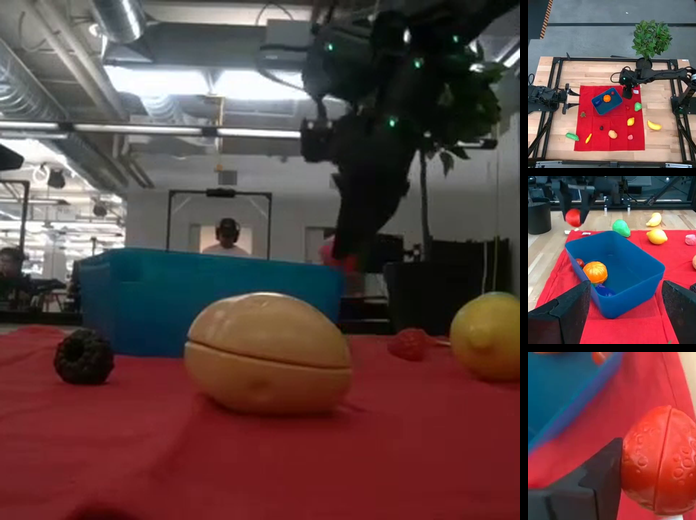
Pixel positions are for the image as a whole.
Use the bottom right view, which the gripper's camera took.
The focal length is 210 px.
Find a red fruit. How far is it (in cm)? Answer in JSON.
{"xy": [664, 461], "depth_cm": 8.8}
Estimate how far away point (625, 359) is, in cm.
19.6
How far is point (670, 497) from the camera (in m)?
0.09
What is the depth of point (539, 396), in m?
0.19
